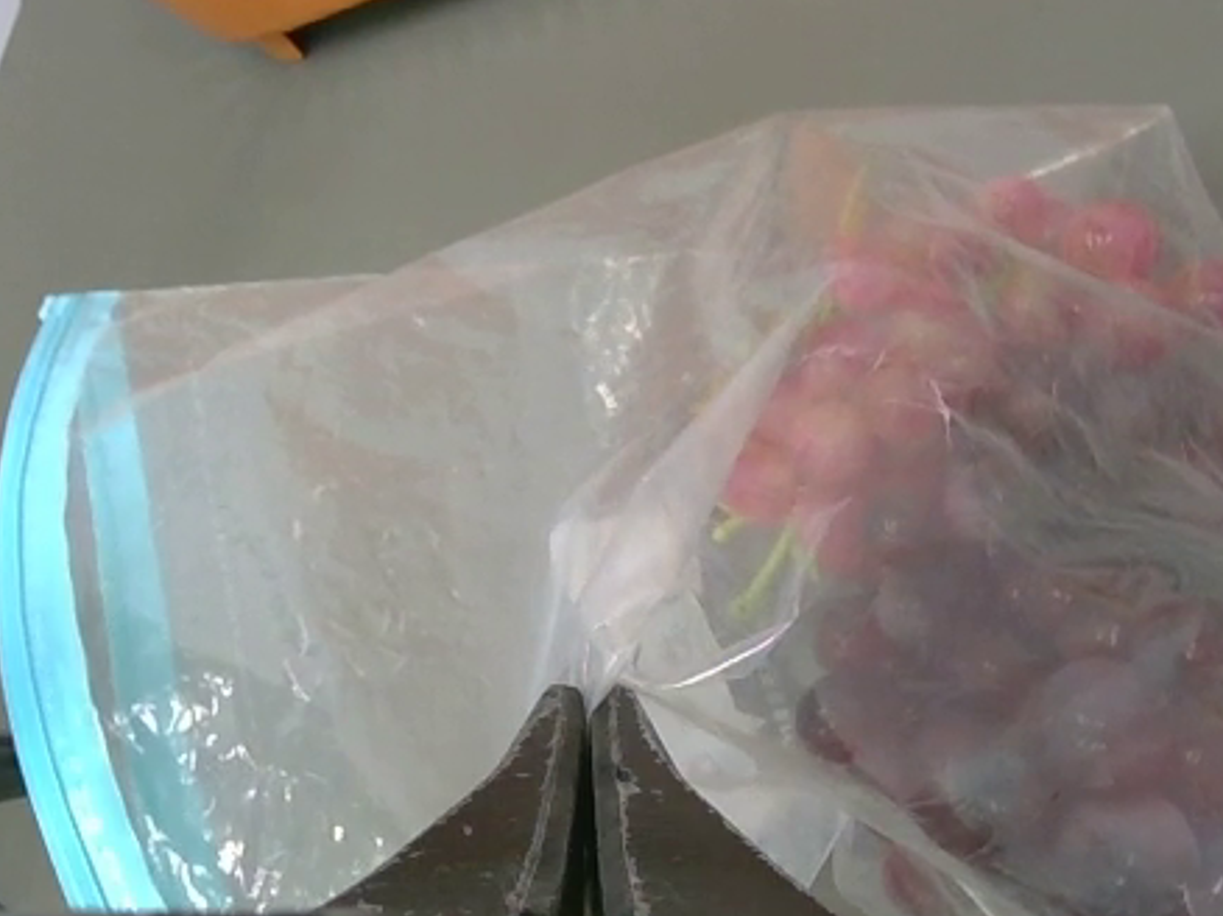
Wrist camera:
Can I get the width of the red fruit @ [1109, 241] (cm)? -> 2.3 centimeters.
